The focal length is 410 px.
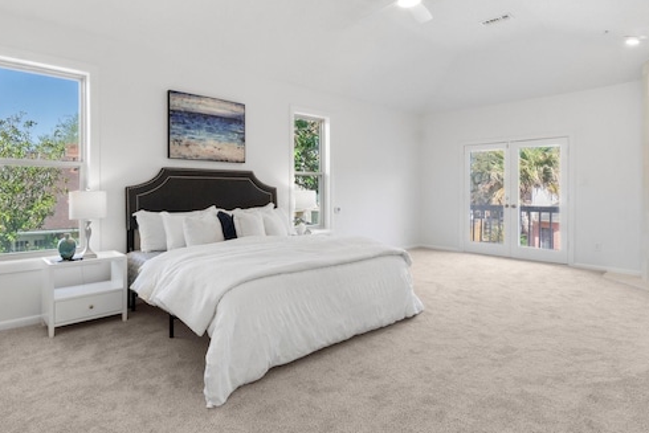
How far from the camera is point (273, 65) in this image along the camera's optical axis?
4906mm

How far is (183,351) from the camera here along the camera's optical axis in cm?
288

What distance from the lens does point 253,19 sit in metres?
4.06

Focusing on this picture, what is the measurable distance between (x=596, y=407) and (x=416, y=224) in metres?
5.55

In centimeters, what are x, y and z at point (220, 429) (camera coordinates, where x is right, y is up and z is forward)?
(-51, -102, 199)

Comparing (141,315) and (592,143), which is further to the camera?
(592,143)

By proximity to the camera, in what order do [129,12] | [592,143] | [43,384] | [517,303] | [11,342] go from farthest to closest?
[592,143] > [517,303] > [129,12] > [11,342] > [43,384]

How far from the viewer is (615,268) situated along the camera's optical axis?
5.88m

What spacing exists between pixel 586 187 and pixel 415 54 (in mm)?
3110

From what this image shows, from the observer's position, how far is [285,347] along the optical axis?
2.63m

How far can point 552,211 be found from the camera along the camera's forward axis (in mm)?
6423

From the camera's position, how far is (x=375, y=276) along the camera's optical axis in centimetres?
338

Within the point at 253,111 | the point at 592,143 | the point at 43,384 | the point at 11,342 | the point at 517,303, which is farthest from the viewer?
the point at 592,143

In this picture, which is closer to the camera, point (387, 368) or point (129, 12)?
point (387, 368)

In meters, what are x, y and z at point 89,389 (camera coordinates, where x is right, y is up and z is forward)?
(-1.36, -1.00, 2.32)

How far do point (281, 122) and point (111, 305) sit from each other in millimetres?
3045

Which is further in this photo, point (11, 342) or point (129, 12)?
point (129, 12)

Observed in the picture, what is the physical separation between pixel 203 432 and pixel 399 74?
5.42 meters

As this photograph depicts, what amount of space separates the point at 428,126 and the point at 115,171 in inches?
222

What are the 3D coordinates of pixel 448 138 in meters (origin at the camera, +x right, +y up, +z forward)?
(2.21, 1.42, 7.40)

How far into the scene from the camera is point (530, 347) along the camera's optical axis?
10.2ft

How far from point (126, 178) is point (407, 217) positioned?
5.02 metres

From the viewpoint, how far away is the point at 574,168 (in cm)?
614
